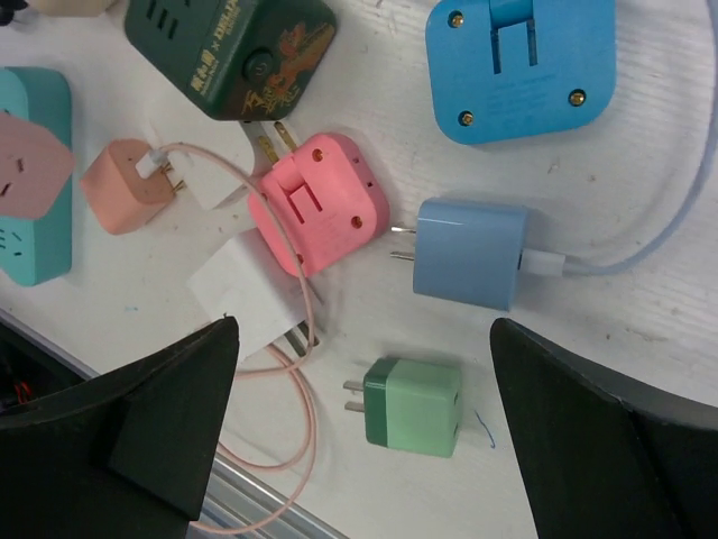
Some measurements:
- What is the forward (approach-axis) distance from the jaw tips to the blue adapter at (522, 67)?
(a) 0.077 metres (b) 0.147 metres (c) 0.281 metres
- a
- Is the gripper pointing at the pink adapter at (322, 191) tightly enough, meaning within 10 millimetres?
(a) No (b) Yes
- a
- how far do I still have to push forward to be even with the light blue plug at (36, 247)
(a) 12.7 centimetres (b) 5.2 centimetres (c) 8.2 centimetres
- a
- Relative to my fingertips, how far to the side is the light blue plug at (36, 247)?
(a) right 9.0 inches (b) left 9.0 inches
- b
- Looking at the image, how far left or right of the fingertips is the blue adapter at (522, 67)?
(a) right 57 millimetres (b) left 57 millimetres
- a
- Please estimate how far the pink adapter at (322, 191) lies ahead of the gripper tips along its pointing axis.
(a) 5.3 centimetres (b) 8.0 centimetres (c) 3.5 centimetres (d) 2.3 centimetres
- b
